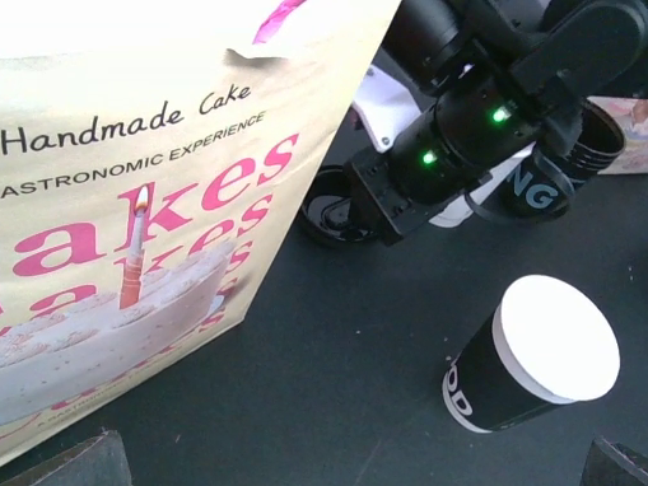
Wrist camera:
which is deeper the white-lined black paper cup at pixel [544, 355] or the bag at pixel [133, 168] That's the white-lined black paper cup.
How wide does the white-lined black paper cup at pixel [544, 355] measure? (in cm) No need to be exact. 8cm or so.
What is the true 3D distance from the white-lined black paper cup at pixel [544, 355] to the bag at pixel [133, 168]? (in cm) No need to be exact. Just about 25cm.
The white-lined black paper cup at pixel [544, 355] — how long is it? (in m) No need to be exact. Roughly 0.12m.
